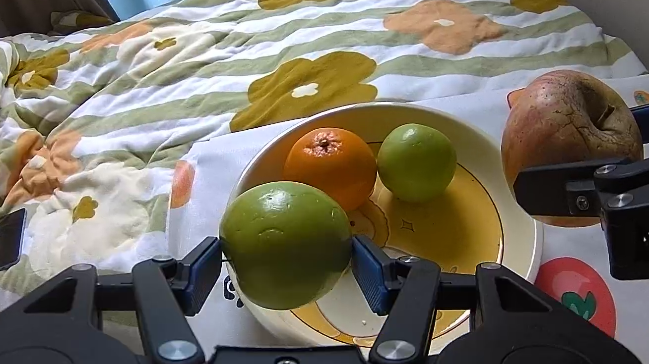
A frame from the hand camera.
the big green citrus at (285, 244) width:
4.8 cm
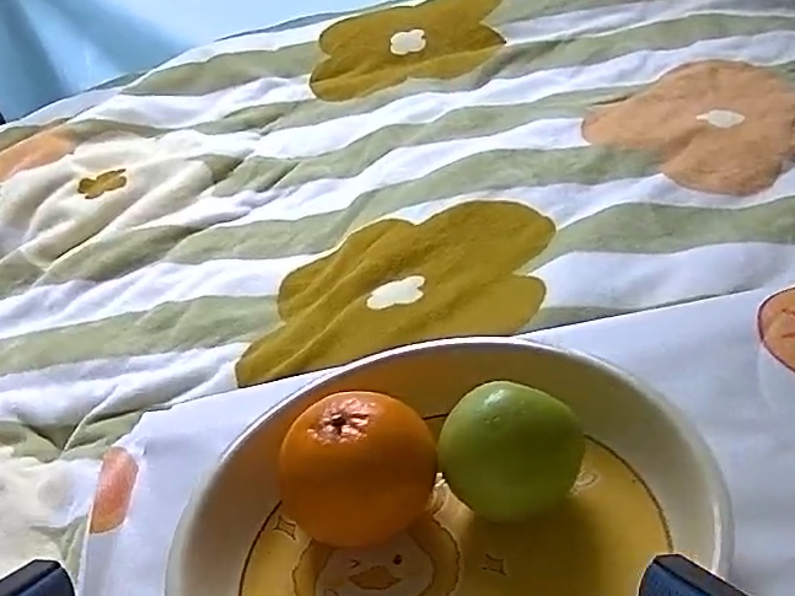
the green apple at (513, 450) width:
5.2 cm
